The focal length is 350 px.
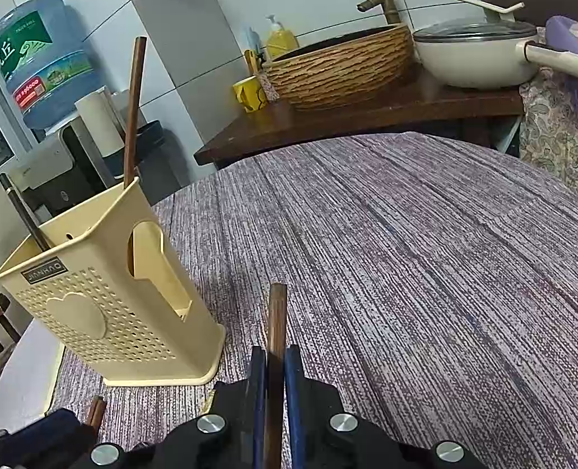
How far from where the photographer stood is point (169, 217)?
549 millimetres

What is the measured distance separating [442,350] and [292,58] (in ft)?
2.115

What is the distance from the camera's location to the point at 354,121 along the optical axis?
0.659 metres

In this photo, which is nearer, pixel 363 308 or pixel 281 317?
pixel 281 317

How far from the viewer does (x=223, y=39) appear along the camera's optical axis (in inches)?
39.51

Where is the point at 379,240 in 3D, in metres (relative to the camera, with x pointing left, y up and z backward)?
(-0.085, -0.005, -0.316)

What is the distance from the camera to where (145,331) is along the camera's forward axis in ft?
0.701

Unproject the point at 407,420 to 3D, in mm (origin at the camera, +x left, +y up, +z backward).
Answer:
(-71, -107, -173)

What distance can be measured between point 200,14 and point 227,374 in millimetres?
1067

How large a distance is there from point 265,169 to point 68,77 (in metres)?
0.639

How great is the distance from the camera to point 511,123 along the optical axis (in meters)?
0.552

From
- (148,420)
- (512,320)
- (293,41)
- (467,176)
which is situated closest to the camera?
(512,320)

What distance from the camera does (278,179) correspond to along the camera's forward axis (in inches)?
19.97

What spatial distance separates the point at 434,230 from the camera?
0.980 ft

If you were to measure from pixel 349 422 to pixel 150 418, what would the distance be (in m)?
0.224

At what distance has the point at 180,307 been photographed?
249mm

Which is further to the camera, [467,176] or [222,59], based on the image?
[222,59]

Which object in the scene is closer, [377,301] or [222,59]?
[377,301]

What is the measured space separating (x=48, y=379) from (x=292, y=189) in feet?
1.315

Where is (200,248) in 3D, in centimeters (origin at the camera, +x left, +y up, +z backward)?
(11.1, -1.6, -42.2)

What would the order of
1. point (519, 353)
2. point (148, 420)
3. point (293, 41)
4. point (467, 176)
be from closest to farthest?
point (519, 353) < point (148, 420) < point (467, 176) < point (293, 41)

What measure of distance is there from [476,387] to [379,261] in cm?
14.4

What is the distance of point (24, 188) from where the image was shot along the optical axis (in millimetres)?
838
